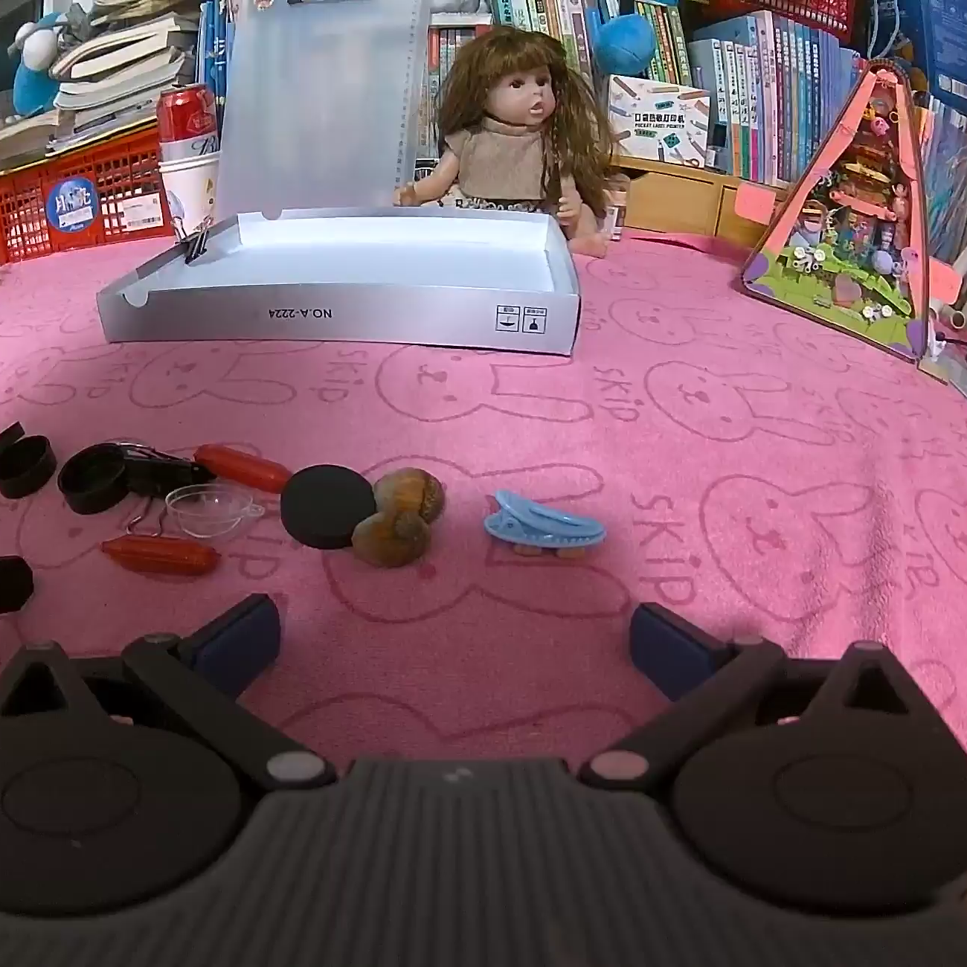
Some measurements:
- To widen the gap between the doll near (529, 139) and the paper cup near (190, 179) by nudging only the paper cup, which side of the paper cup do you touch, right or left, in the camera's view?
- right
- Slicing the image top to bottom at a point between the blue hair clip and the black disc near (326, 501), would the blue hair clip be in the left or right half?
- right
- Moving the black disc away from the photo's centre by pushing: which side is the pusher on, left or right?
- right
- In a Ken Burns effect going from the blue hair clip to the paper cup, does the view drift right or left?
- left
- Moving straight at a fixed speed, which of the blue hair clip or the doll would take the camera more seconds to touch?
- the doll
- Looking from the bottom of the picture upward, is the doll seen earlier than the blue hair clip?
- no
